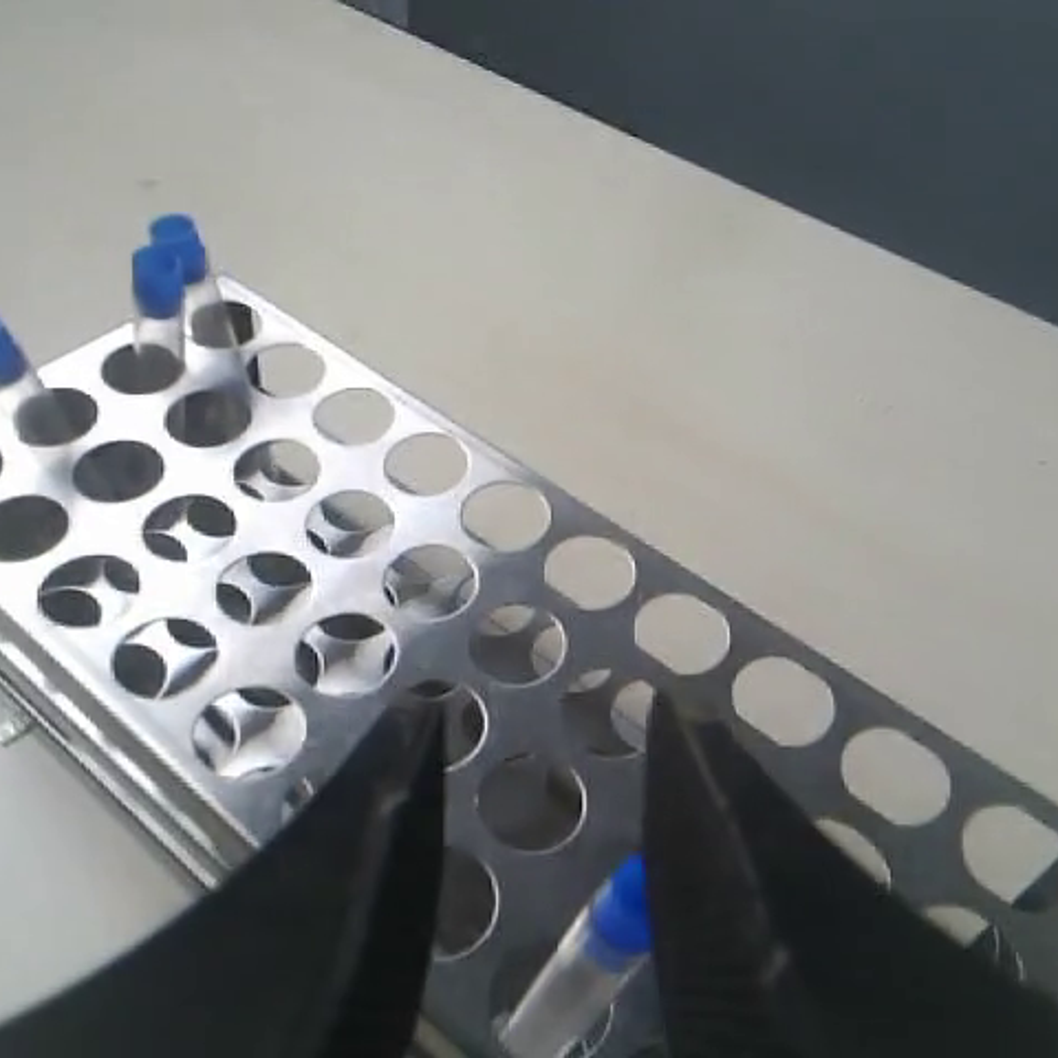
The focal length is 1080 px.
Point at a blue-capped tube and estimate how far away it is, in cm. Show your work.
Location: (605, 948)
Opposite edges: (561, 945), (620, 991)
Size in pixels = √((620 − 561)² + (991 − 945)²) = 75 px
True size ≈ 1.2 cm
Depth = focal length × true size / size in pixels = 1080 × 1.2 / 75 = 17.3 cm
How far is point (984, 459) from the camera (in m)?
0.41
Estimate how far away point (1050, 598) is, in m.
0.36
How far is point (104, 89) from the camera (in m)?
0.55
